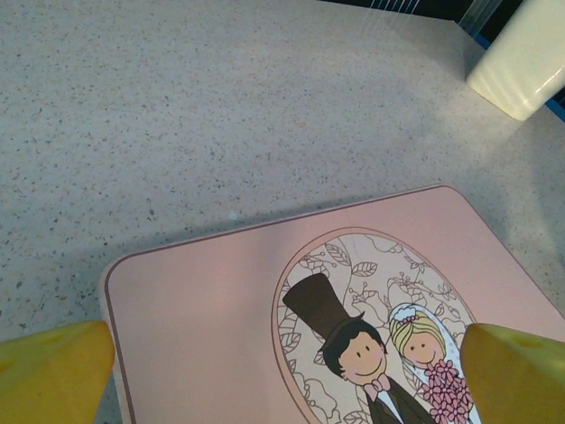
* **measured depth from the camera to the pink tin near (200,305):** 6 inches.
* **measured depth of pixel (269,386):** 6 inches.
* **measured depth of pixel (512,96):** 22 inches.
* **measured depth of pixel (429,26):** 28 inches.
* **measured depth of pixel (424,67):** 23 inches.
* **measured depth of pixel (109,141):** 12 inches.
